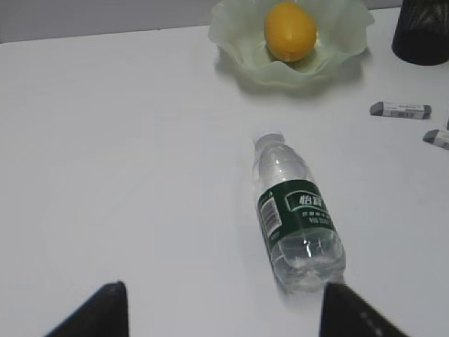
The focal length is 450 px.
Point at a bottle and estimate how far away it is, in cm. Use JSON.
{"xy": [302, 240], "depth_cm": 36.2}
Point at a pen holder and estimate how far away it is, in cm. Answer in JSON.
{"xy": [433, 16], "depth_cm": 55.2}
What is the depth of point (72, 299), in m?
0.392
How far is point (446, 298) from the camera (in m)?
0.375
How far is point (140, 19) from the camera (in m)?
0.674
